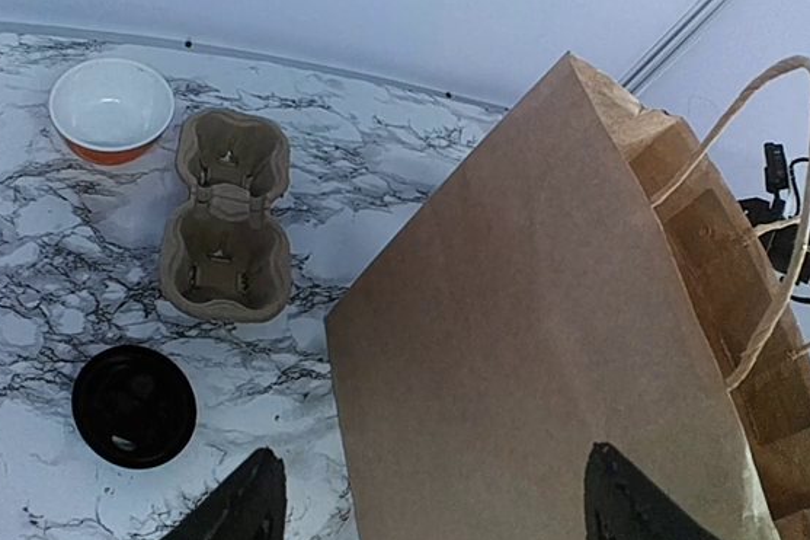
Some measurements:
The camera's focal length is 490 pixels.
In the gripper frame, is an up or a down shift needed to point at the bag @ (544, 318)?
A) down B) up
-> A
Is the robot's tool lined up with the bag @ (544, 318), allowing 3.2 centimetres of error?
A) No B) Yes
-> A
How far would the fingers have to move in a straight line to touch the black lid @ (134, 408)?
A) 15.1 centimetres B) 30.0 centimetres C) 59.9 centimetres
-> B
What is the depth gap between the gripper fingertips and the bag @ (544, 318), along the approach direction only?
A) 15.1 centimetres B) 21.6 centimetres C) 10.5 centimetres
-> C
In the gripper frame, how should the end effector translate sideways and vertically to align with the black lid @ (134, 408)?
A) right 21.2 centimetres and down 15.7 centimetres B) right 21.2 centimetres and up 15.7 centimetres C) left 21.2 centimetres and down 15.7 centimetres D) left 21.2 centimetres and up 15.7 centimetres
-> C
